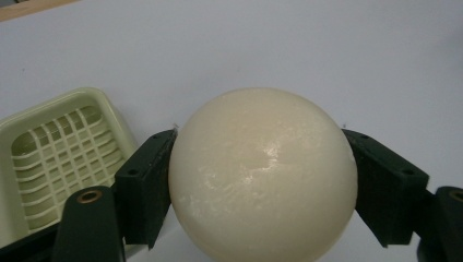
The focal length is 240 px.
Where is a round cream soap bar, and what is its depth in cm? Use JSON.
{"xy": [262, 171], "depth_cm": 7.0}
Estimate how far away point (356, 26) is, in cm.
28.3
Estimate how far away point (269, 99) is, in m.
0.083
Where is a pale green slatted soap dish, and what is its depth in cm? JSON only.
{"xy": [68, 144], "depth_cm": 17.8}
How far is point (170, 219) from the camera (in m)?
0.168
